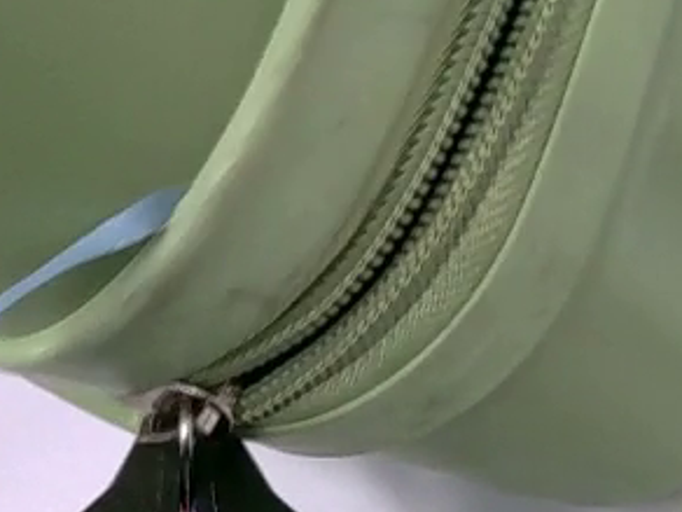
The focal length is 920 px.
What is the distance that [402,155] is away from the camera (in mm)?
104

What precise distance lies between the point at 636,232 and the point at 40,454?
0.889 feet

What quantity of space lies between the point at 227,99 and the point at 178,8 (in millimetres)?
10

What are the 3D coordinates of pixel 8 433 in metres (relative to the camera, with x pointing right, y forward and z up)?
(-0.136, 0.360, -0.073)

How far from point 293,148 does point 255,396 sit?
0.04 meters

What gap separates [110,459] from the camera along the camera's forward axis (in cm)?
31.4

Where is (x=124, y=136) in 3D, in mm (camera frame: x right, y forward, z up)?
(-21, 86, 11)

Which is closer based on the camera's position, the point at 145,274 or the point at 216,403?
the point at 145,274

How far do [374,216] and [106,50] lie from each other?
0.04m

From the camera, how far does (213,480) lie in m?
0.11

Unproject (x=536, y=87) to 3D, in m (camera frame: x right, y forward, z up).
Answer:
(0.021, 0.107, 0.018)

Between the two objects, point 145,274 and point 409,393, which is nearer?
point 145,274

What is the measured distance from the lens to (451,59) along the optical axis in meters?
0.10

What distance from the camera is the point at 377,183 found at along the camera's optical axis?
103mm

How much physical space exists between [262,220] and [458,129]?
0.03m

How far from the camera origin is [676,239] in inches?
5.59

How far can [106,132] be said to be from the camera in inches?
3.35

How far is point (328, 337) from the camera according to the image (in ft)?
0.36

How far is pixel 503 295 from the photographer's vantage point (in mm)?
110
